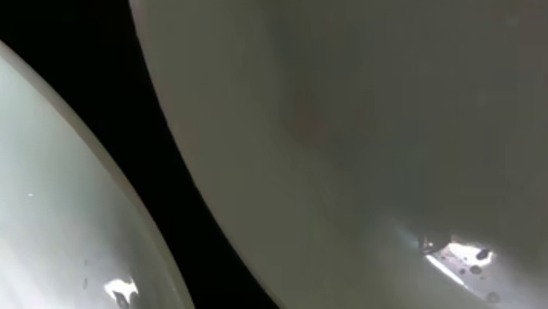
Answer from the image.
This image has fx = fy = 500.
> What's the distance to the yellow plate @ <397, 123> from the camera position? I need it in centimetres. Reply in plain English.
Measured from the camera, the yellow plate @ <397, 123> is 8.7 centimetres away.
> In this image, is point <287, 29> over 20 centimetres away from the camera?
no
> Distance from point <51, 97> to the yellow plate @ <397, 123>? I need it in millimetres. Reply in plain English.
The direct distance between the yellow plate @ <397, 123> and point <51, 97> works out to 60 millimetres.
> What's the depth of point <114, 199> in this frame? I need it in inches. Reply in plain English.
The distance from the camera to point <114, 199> is 3.5 inches.
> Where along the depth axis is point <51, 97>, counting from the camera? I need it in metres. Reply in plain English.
Point <51, 97> appears at a camera distance of 0.086 metres.
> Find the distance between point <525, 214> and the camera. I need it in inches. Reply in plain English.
Seen from the camera, point <525, 214> lies at a depth of 3.5 inches.
